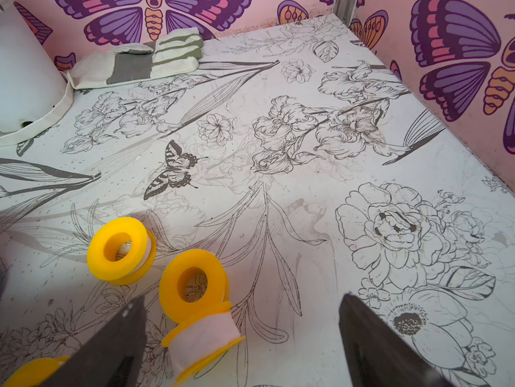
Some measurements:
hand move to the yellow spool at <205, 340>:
left by 2.6 centimeters, down by 7.0 centimeters, forward by 2.9 centimeters
